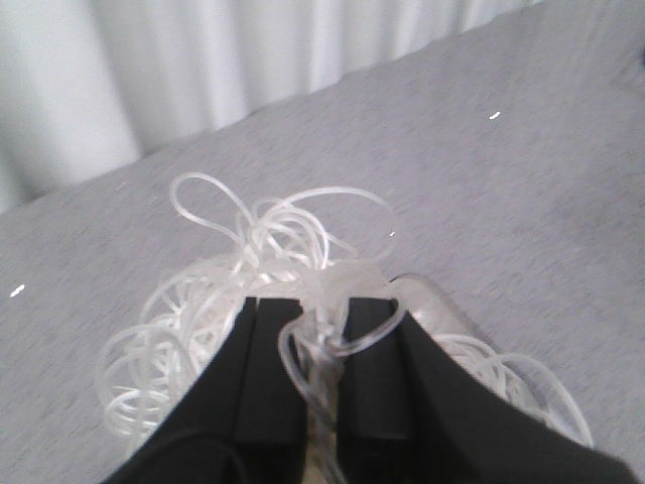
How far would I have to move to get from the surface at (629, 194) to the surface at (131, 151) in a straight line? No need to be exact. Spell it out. Fifty-two centimetres
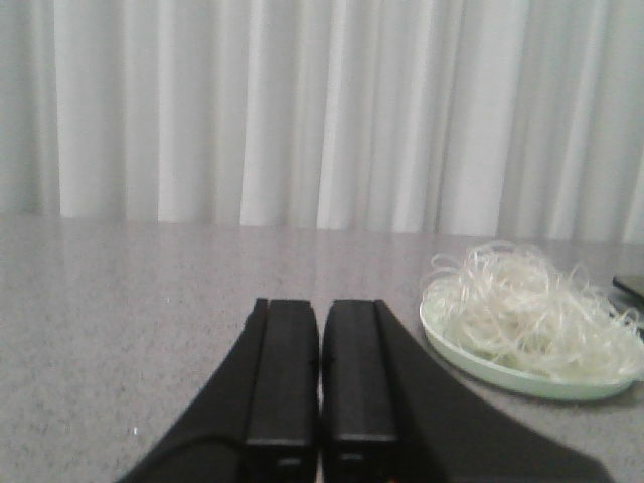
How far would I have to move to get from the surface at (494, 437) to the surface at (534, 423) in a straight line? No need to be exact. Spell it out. Thirty-one centimetres
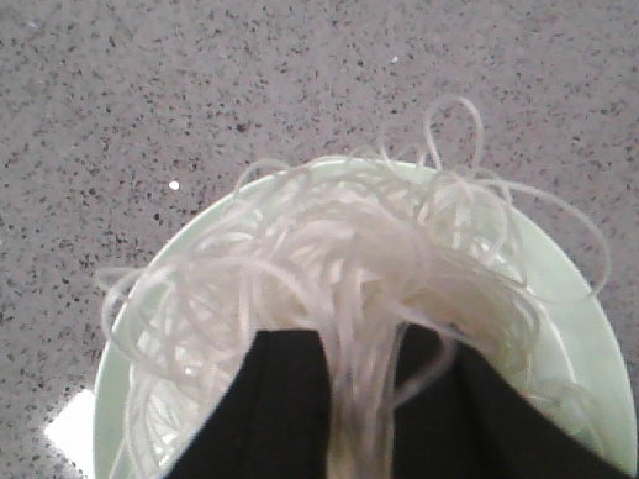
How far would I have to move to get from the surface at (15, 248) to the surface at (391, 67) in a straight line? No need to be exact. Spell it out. Eighteen centimetres
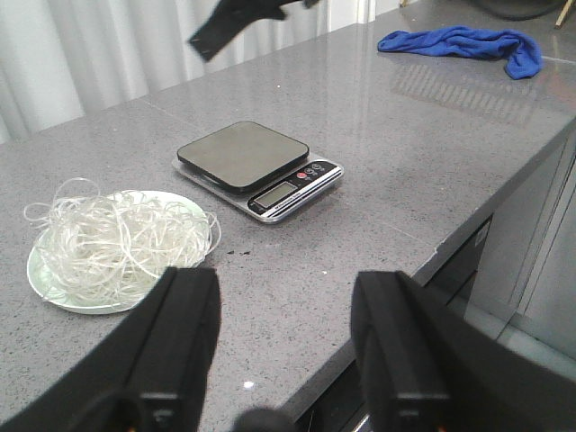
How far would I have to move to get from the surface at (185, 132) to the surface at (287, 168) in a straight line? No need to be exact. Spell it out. Twenty-four centimetres
